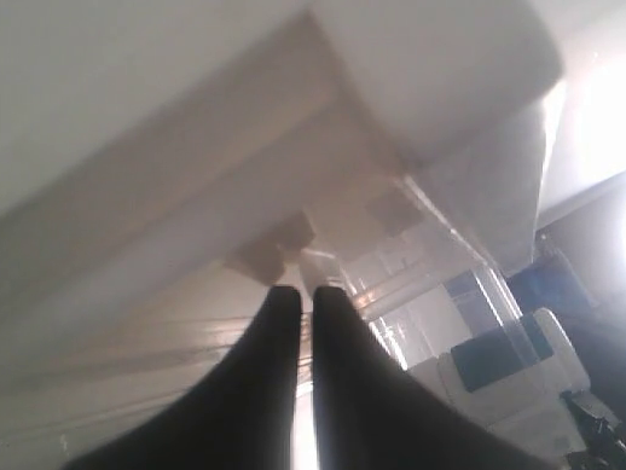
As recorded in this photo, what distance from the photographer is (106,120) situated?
3.01 inches

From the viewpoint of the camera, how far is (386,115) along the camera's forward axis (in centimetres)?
6.4

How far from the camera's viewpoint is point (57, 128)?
0.257 ft

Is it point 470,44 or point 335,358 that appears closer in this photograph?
point 470,44

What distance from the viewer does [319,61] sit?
68 mm

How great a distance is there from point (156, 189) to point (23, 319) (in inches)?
1.14

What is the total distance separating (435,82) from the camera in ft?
0.200

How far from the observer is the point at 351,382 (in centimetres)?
8.2

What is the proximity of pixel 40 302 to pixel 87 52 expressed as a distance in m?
0.035

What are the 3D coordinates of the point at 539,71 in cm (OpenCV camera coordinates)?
(2.3, -1.7, 6.0)

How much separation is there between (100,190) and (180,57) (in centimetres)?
2.0

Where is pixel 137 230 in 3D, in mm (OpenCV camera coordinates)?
(-23, -1, 78)

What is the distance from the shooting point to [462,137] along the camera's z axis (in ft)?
0.213

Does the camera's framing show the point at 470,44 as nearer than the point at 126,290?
Yes

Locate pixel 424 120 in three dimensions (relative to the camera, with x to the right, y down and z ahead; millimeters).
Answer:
(12, -12, 63)

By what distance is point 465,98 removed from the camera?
62mm

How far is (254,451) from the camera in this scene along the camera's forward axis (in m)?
0.064

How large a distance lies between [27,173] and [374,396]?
0.178ft

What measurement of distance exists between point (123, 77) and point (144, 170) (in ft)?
0.040
